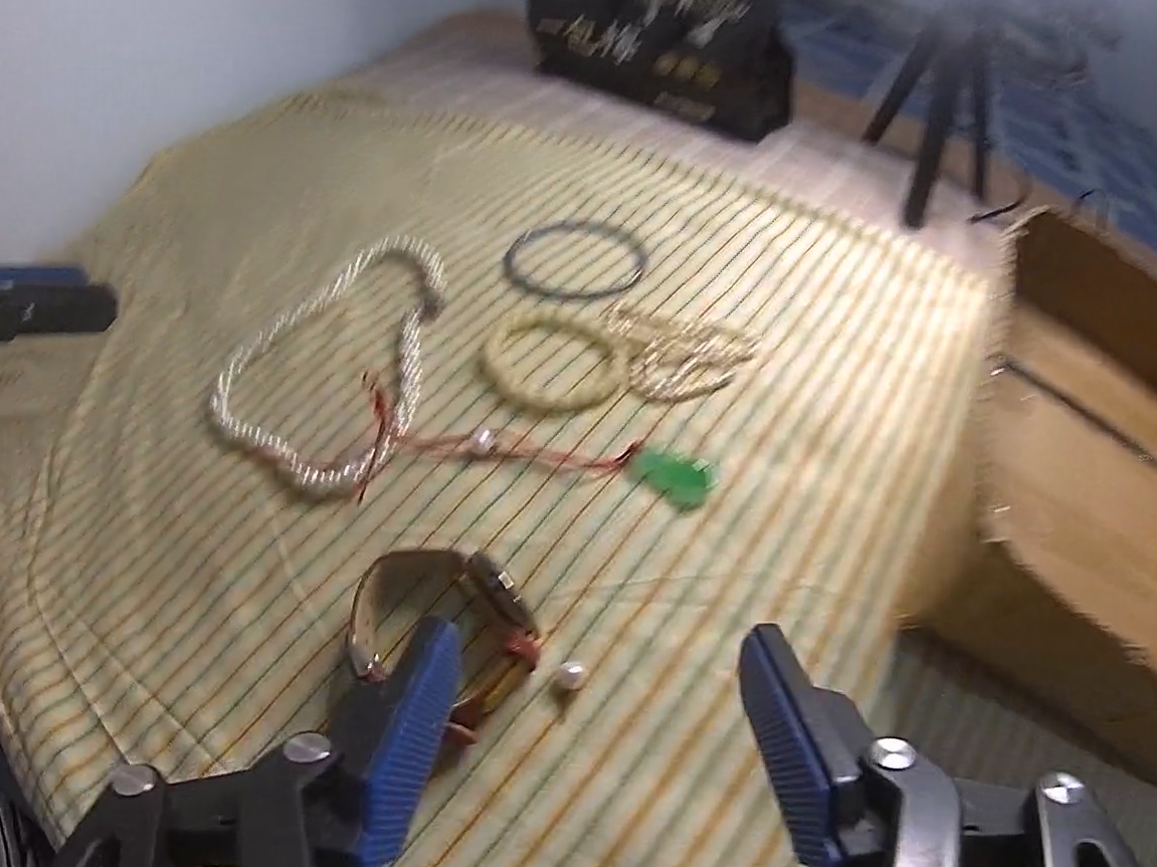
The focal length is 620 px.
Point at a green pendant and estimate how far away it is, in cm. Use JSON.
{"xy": [680, 478], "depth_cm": 22.5}
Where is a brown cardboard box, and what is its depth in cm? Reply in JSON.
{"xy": [1104, 551], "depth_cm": 20.0}
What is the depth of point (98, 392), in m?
0.252
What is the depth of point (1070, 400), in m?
0.248
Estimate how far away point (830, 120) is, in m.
0.443
